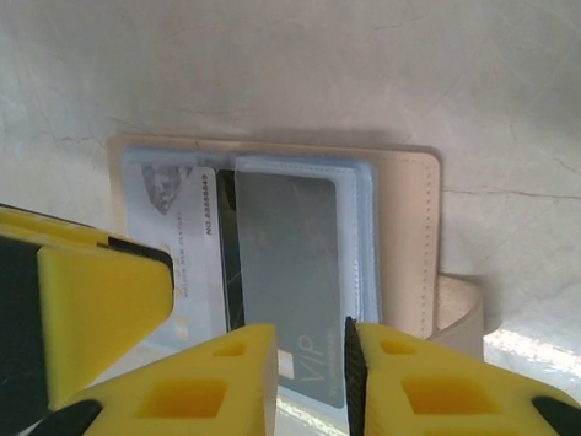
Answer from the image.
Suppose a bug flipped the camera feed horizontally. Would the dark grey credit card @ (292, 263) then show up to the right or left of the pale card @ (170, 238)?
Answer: left
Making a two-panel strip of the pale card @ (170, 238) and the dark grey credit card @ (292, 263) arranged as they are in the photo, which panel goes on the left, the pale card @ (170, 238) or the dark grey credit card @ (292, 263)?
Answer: the pale card
